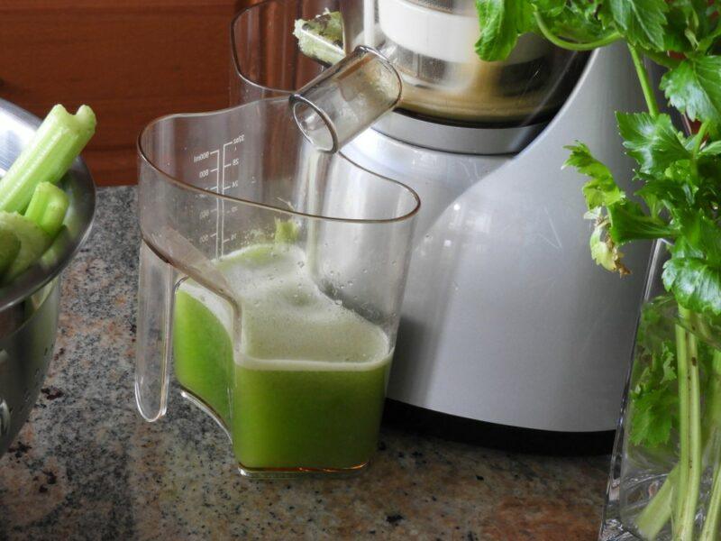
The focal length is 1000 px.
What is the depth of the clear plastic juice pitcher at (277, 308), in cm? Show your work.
Endpoints: (277, 96), (277, 473)
Actual size ≈ 22.3 cm
Size in pixels = 473 - 96 = 377 px
Depth = focal length * actual size / size in pixels = 1000 * 22.3 / 377 = 59.2 cm
